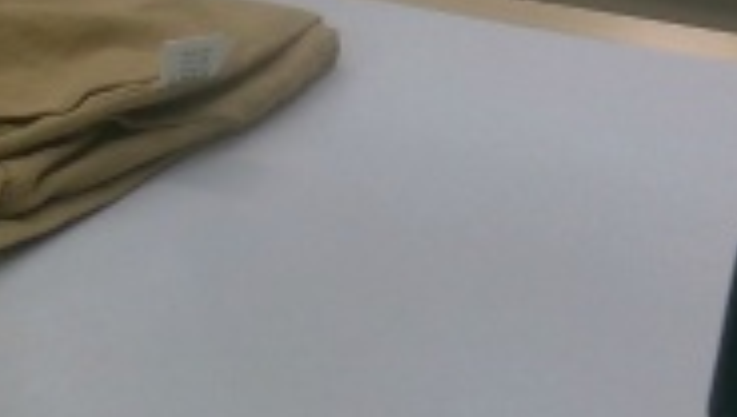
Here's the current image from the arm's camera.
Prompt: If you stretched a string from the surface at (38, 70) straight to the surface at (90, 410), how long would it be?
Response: about 6.2 inches

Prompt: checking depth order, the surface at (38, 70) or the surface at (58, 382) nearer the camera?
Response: the surface at (58, 382)

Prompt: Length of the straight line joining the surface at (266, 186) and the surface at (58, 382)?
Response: about 4.1 inches

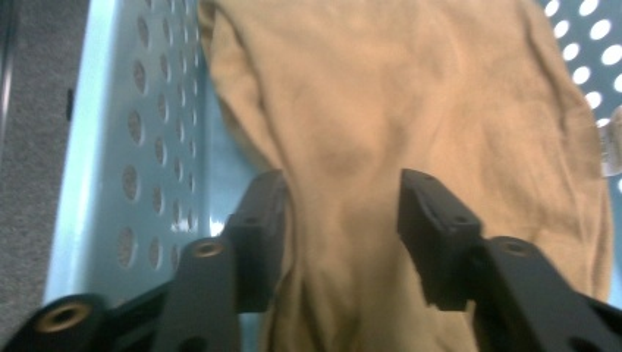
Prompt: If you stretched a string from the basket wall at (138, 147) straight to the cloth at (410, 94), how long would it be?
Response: about 4.2 inches

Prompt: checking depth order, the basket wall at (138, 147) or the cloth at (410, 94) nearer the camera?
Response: the basket wall

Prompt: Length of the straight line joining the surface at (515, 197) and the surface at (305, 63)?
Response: about 3.9 inches

